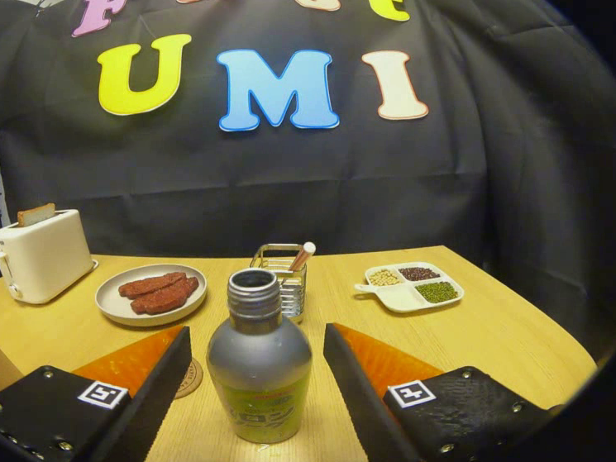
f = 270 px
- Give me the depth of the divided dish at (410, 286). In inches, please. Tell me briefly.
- Approximately 17.4 inches.
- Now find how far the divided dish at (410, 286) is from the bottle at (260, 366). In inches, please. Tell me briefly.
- Roughly 15.2 inches in a straight line.
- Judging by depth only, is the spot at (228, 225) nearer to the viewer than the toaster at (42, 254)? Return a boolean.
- false
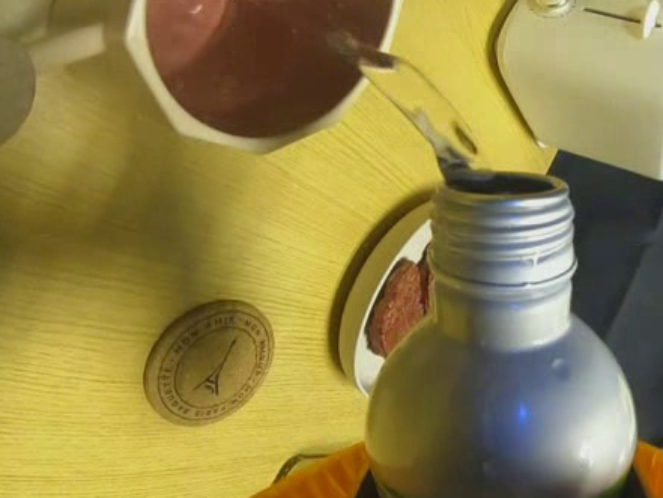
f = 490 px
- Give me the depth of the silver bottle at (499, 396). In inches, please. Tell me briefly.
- Approximately 3.3 inches.
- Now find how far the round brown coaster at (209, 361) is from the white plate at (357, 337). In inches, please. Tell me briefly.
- Roughly 4.3 inches in a straight line.
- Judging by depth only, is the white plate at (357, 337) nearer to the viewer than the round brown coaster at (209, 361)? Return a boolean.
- false
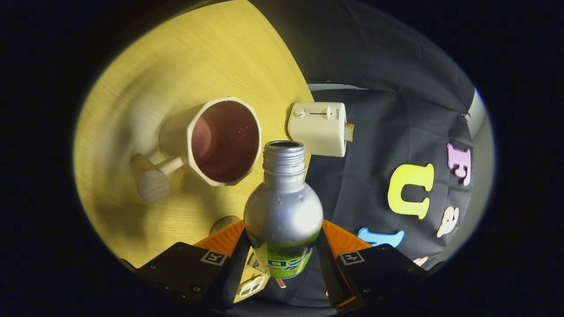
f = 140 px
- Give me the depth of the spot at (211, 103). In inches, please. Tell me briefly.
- Approximately 3.3 inches.
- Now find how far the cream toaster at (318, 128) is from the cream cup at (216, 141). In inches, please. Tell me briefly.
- Roughly 10.4 inches in a straight line.
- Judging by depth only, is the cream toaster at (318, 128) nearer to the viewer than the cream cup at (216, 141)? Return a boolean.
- false
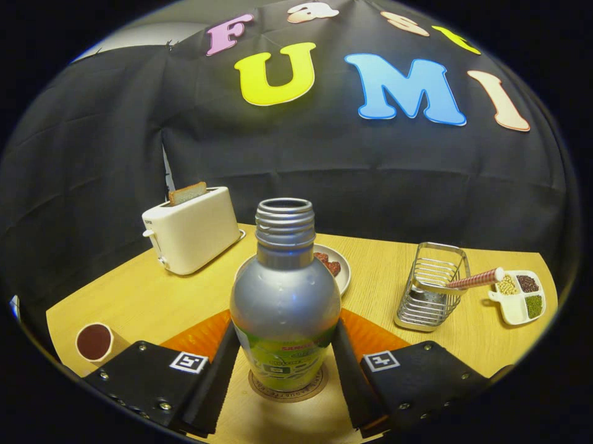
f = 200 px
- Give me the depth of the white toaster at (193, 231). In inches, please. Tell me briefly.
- Approximately 15.3 inches.
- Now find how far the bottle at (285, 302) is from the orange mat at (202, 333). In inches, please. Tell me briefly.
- Roughly 2.3 inches in a straight line.
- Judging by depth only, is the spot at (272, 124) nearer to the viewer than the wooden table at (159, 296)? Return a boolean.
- false
